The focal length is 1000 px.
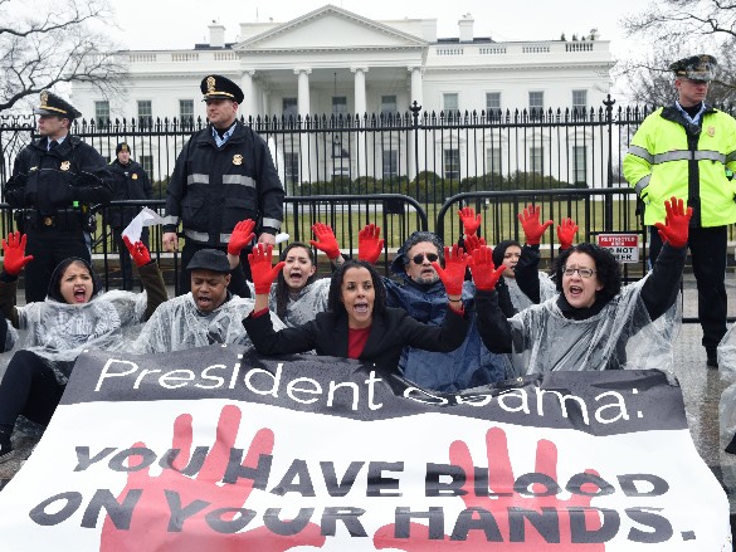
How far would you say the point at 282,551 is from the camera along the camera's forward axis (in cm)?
360

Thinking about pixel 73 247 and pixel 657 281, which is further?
pixel 73 247

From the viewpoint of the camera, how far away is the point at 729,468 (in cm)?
467

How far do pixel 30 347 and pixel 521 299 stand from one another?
9.48 feet

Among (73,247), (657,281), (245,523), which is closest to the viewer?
(245,523)

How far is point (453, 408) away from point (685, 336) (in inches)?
185

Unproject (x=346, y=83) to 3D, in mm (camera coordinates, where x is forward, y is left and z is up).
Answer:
(61907, 1324, 11922)

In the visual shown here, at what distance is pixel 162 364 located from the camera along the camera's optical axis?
189 inches

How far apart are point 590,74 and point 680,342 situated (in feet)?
178

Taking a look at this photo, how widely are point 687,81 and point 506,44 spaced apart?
57545 millimetres

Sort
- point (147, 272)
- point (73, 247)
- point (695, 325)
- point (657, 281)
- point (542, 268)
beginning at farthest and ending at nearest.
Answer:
point (542, 268), point (695, 325), point (73, 247), point (147, 272), point (657, 281)

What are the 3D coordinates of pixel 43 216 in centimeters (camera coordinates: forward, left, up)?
(694, 225, 41)

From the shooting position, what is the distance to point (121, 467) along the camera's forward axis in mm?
4130

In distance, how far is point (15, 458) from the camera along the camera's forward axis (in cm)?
508

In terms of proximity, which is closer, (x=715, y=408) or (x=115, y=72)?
(x=715, y=408)

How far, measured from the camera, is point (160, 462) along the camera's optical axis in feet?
13.6

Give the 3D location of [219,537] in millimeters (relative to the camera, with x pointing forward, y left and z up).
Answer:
(3629, 539, -950)

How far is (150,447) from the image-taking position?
4.27m

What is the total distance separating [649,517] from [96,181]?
4731 millimetres

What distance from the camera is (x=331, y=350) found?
194 inches

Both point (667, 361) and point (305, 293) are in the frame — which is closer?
point (667, 361)

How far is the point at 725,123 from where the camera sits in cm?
681

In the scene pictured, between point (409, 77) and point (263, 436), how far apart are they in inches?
2311
